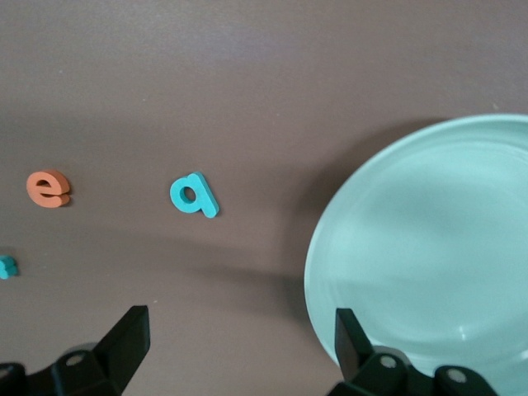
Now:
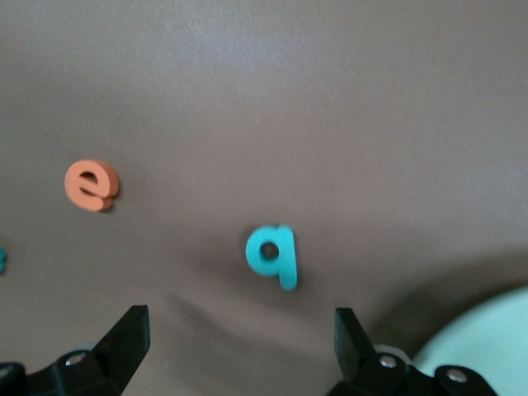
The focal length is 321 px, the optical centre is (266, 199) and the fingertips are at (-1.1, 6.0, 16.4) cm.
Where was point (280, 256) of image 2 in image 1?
[197, 195]
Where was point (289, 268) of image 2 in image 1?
[207, 202]
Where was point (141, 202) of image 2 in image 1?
[88, 190]
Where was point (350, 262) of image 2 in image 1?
[250, 183]
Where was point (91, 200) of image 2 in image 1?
[52, 200]
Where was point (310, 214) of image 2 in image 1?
[209, 157]
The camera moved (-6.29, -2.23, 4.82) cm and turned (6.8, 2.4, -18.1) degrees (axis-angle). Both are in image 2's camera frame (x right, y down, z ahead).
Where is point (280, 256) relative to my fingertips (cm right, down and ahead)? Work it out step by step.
Same point in image 1: (197, 195)
Lens distortion: small
With the camera's turn undone = (197, 195) rotated by (-6.8, -2.4, 18.1) degrees = (182, 209)
Disparity in x = 182 − 280 = -98 px
Pixels from centre = 182 − 266 = -84 px
Depth = (focal length × move right − pixels from centre × move ahead) ÷ disparity = (321 × (-6.29) − (-84) × 4.82) ÷ (-98) = (-2019.09 − (-404.88)) ÷ (-98) = -1614.21 ÷ (-98) = 16.5 cm
Right of the camera = (x − centre x) × depth ÷ focal length = (280 − 266) × 16.5 ÷ 321 = 0.7 cm
Down from the camera = (y − centre y) × depth ÷ focal length = (256 − 199) × 16.5 ÷ 321 = 2.9 cm
Offset = (right, down, depth) − fingertips = (0.7, 2.9, 16.5) − (-1.1, 6.0, 16.4) = (1.8, -3.1, 0.1) cm
Between the fingers? no
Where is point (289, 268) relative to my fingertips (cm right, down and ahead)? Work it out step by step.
Same point in image 1: (207, 202)
Lens distortion: small
With the camera's turn undone = (207, 202) rotated by (-6.8, -2.4, 18.1) degrees = (189, 219)
Disparity in x = 189 − 289 = -100 px
Pixels from centre = 189 − 266 = -77 px
Depth = (focal length × move right − pixels from centre × move ahead) ÷ disparity = (321 × (-6.29) − (-77) × 4.82) ÷ (-100) = (-2019.09 − (-371.14)) ÷ (-100) = -1647.95 ÷ (-100) = 16.5 cm
Right of the camera = (x − centre x) × depth ÷ focal length = (289 − 266) × 16.5 ÷ 321 = 1.2 cm
Down from the camera = (y − centre y) × depth ÷ focal length = (268 − 199) × 16.5 ÷ 321 = 3.5 cm
Offset = (right, down, depth) − fingertips = (1.2, 3.5, 16.5) − (-1.1, 6.0, 16.4) = (2.3, -2.5, 0.1) cm
Between the fingers? no
